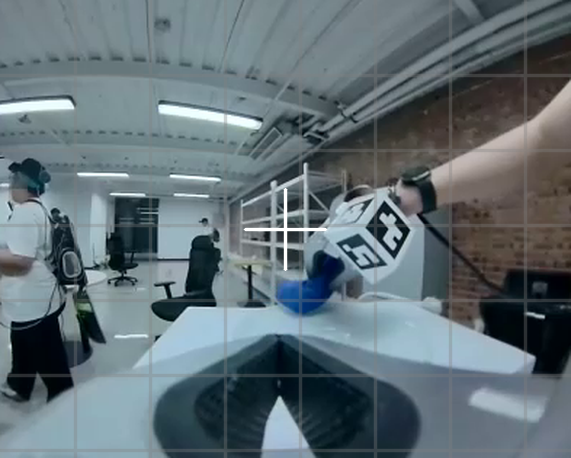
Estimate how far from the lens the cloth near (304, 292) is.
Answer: About 1.1 feet
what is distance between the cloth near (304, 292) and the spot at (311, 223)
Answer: About 10.1 feet
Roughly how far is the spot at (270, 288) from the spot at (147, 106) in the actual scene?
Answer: About 10.5 feet
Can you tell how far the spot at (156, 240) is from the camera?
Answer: About 15.8 feet
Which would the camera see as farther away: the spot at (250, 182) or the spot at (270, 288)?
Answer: The spot at (250, 182)
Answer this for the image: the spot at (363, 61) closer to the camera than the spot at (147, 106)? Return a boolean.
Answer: True
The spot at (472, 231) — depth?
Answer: About 4.6 feet
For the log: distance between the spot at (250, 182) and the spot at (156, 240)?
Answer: About 8.9 feet
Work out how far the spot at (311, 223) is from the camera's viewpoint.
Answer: About 11.1 feet
